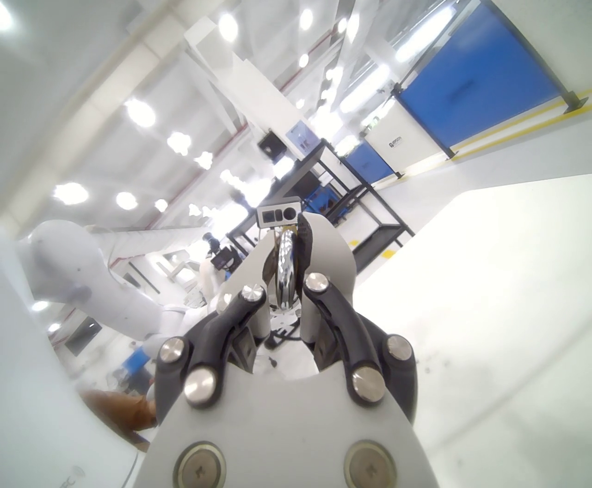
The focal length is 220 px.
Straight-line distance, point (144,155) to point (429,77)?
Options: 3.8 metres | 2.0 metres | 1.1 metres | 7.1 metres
3.8 metres
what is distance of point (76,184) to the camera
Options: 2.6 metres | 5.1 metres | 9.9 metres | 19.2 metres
2.6 metres
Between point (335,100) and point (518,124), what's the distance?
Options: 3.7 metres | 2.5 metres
3.7 metres
